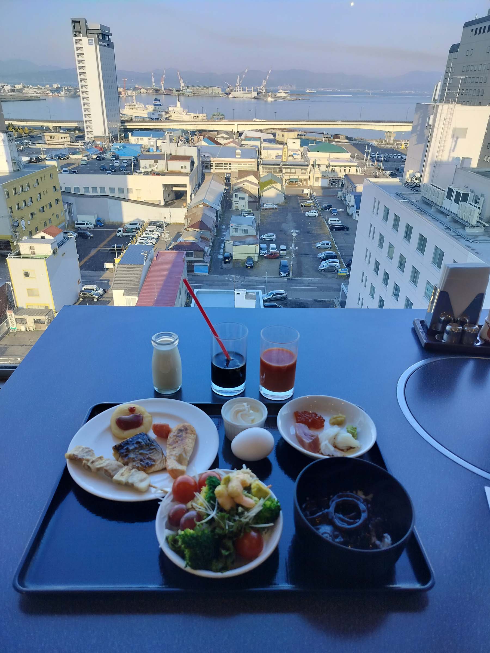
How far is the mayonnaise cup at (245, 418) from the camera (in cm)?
64.2
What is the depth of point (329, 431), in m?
0.61
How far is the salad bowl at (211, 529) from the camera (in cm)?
48.3
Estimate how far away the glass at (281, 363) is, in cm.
72.9
